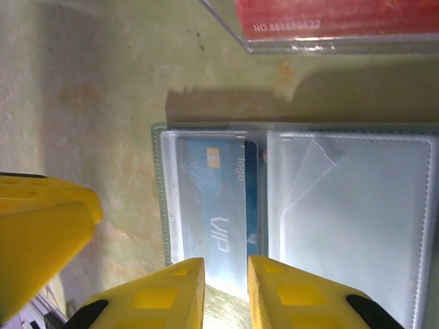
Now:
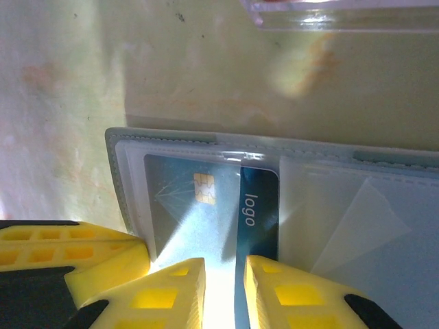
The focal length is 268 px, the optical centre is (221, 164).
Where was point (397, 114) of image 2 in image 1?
[324, 99]
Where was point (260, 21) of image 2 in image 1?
[250, 50]
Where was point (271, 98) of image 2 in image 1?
[257, 95]
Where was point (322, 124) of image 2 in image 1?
[286, 108]
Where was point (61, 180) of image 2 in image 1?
[106, 169]
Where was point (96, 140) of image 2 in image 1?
[138, 134]
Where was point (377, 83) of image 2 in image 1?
[313, 83]
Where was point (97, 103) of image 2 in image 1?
[140, 106]
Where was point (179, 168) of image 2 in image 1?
[199, 145]
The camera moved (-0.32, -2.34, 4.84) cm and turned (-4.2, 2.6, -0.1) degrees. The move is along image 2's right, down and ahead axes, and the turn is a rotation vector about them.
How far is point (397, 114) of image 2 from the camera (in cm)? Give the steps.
Same point in image 1: (324, 99)
Lens distortion: small
Without the rotation = (324, 99) rotated by (4.2, -2.6, 0.1) degrees = (312, 79)
Parallax in x = 312 - 397 = -85 px
Pixels from centre = 312 - 221 = 91 px
Depth = (focal length · move right - pixels from centre · move ahead) / parallax = (268 · (-0.32) - 91 · 4.84) / (-85) = (-85.76 - 440.44) / (-85) = -526.2 / (-85) = 6.2 cm
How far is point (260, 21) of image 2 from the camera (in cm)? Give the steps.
Same point in image 1: (250, 50)
Lens distortion: small
Without the rotation = (250, 50) rotated by (4.2, -2.6, 0.1) degrees = (239, 27)
Parallax in x = 239 - 260 = -21 px
Pixels from centre = 239 - 221 = 18 px
Depth = (focal length · move right - pixels from centre · move ahead) / parallax = (268 · (-0.32) - 18 · 4.84) / (-21) = (-85.76 - 87.12) / (-21) = -172.88 / (-21) = 8.2 cm
